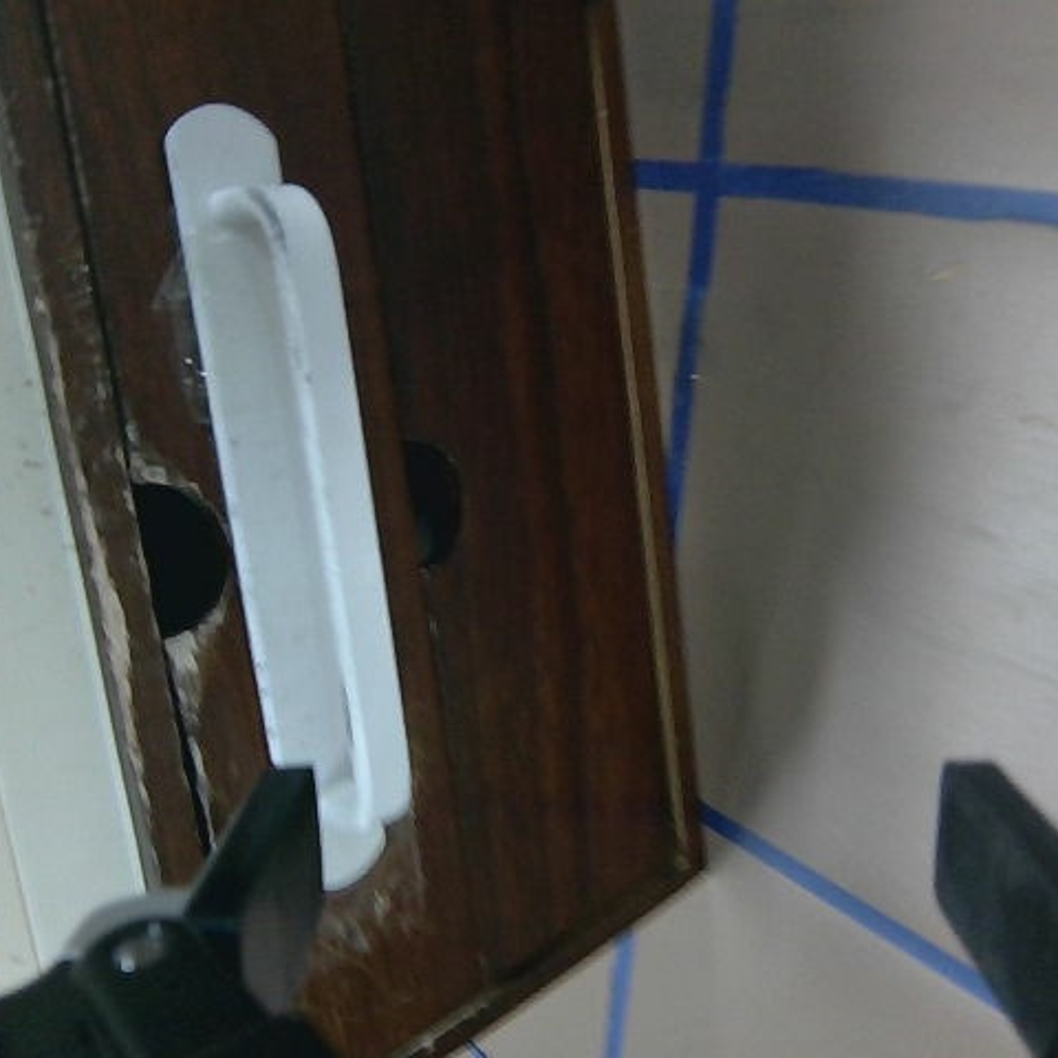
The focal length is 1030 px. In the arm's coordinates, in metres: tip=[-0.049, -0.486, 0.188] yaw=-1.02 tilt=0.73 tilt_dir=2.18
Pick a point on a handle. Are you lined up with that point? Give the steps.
Handle: pixel (256, 241)
Where the gripper would land, going straight down: (1039, 536)
Error right in the image ≈ -0.141 m
Error up in the image ≈ 0.084 m
Image right, in the arm's axes = (cos(yaw), sin(yaw)) = (cos(-1.02), sin(-1.02)) = (0.523, -0.852)
Image up, in the arm's axes = (-sin(yaw), cos(yaw)) = (0.852, 0.523)
Move = error right × image right + error up × image up = -0.141 × (0.523, -0.852) + 0.084 × (0.852, 0.523) = (-0.002, 0.164) m
New position = tip + move = (-0.049, -0.486) + (-0.002, 0.164) = (-0.051, -0.322) m
Distance to move = √((-0.002)² + 0.164²) = 0.164 m
Lined up (within 0.02 m)? 0.164 ≥ 0.02, so no
